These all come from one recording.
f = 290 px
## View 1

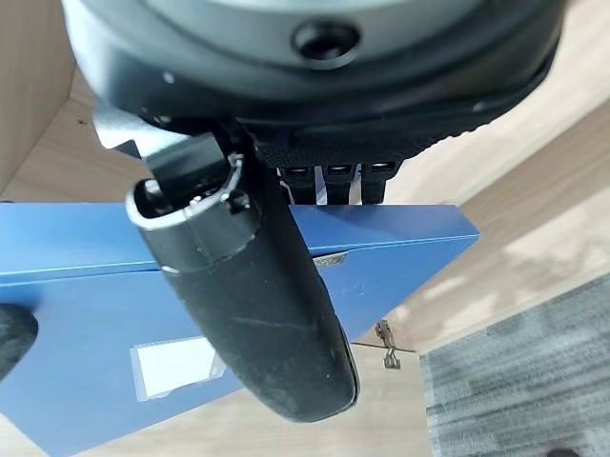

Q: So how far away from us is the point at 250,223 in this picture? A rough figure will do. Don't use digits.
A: six centimetres
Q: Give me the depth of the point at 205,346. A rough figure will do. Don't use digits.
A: fifteen centimetres
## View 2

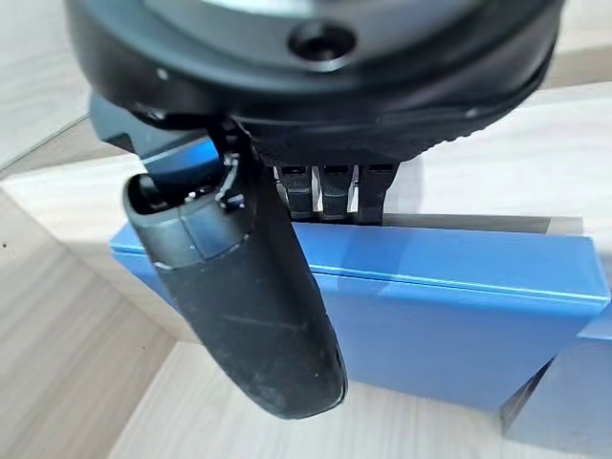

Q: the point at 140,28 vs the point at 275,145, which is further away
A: the point at 275,145
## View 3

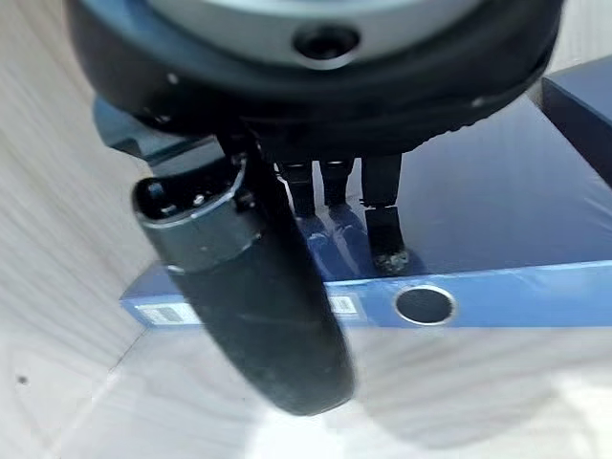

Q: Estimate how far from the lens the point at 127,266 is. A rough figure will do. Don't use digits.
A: twenty-five centimetres
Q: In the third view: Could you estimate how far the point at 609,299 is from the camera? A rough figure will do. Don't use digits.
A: eleven centimetres
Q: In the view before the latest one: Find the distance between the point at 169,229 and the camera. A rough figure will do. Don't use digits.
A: five centimetres
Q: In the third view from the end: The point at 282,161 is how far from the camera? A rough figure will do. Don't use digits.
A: seven centimetres
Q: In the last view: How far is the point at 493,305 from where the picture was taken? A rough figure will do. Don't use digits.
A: thirteen centimetres
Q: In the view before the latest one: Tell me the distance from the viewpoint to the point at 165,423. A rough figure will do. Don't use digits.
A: forty centimetres
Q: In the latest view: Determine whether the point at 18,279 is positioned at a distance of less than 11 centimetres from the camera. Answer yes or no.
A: no
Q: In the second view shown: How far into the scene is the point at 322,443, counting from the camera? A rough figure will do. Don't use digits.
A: thirty-three centimetres
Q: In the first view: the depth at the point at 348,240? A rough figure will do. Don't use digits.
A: thirteen centimetres
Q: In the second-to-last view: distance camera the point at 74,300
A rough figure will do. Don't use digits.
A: thirty-six centimetres
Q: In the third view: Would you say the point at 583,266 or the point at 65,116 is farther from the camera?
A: the point at 65,116
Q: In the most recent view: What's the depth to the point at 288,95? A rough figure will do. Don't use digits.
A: five centimetres
